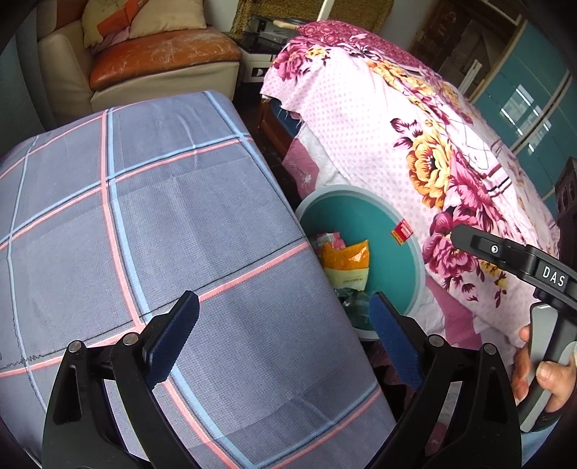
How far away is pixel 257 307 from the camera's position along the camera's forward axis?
171mm

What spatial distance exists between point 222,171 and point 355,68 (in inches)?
14.65

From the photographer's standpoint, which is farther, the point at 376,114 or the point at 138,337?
the point at 376,114

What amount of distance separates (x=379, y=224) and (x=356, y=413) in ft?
1.03

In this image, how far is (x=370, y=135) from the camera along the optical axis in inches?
13.59

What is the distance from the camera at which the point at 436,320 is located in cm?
33.2

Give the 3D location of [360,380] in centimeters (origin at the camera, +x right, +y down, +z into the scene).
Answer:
(7.1, 13.1, 15.9)

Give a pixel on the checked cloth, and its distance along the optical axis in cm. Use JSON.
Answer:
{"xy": [144, 217], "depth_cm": 17.8}

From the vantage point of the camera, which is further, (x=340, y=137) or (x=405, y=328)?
(x=340, y=137)

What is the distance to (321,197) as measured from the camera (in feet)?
1.06

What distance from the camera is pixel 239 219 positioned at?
20.2 centimetres

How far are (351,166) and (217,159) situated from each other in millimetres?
268

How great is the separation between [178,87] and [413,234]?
92.8cm

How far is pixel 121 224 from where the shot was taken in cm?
16.7

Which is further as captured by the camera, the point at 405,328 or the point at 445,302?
the point at 445,302

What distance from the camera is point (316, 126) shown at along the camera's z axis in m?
0.45

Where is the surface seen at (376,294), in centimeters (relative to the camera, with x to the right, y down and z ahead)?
(4.8, 3.0, 10.2)

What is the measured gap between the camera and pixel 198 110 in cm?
26.5
